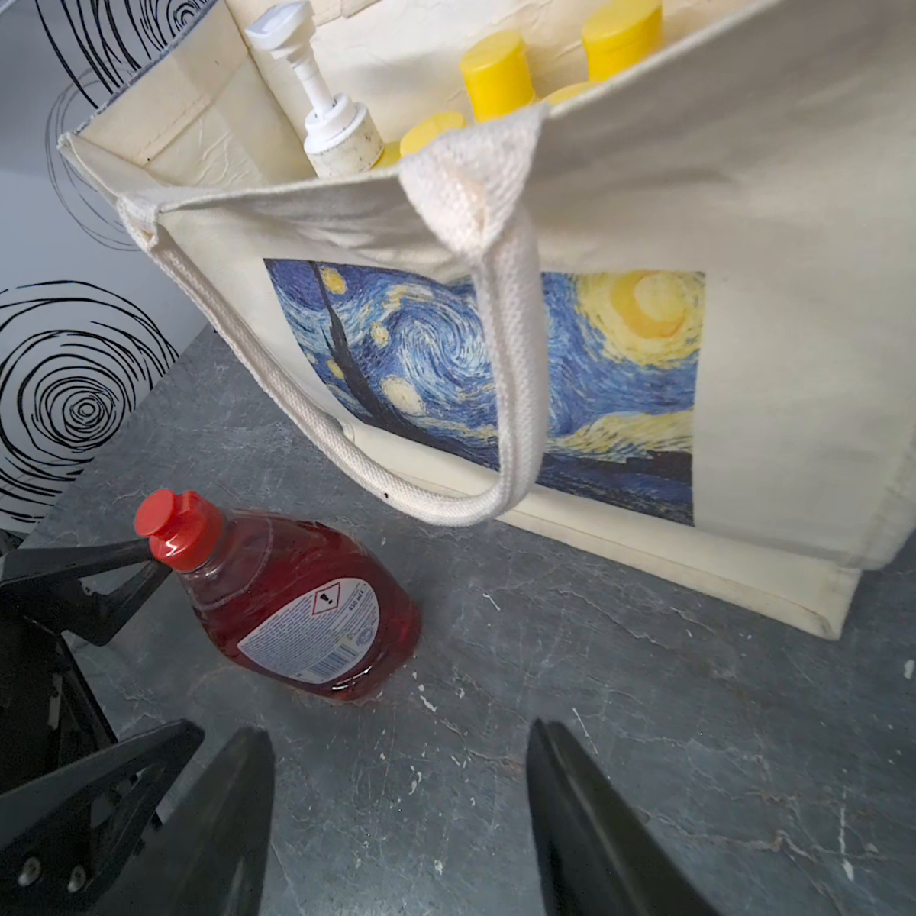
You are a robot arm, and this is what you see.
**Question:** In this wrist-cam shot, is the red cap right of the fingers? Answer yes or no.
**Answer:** No

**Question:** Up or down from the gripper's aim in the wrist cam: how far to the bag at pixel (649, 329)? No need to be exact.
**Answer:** Target offset 2 in up.

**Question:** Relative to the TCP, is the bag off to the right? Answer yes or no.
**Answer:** Yes

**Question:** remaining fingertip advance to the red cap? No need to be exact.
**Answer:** Still 4 in.

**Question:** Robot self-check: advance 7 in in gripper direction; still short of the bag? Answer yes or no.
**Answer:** No

